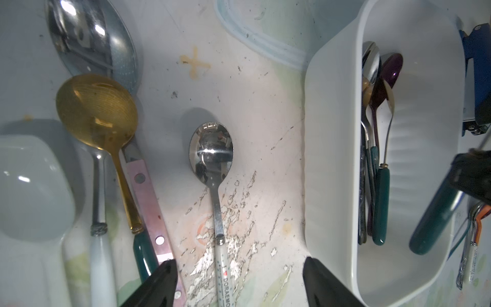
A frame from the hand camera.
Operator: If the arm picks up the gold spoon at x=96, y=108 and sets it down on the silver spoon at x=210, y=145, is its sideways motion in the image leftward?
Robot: no
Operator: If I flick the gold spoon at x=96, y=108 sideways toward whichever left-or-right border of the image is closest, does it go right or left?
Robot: left
